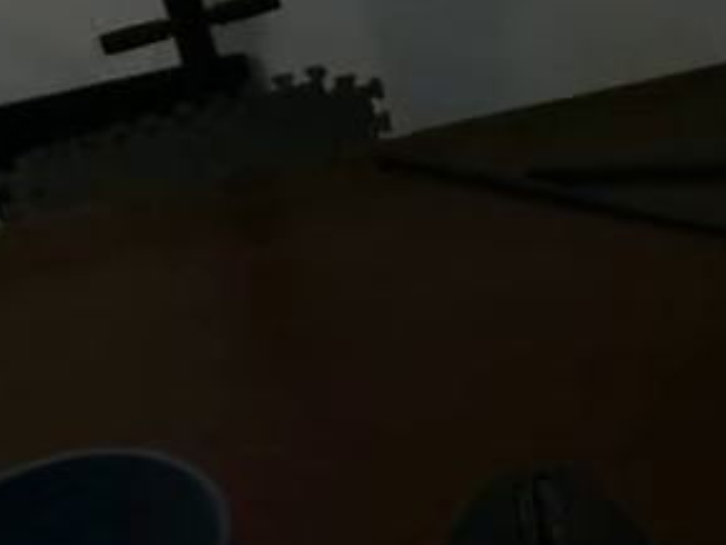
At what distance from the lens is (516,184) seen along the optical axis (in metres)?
0.508

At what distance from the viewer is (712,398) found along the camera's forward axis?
332 millimetres

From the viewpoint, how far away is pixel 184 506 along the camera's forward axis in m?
0.254

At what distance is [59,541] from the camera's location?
10.60 inches

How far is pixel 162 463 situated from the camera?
0.849ft

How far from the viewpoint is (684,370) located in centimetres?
34.8

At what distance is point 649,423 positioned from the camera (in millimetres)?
326

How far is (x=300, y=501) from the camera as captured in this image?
0.327 m

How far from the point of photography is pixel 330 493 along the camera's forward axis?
32.7 centimetres
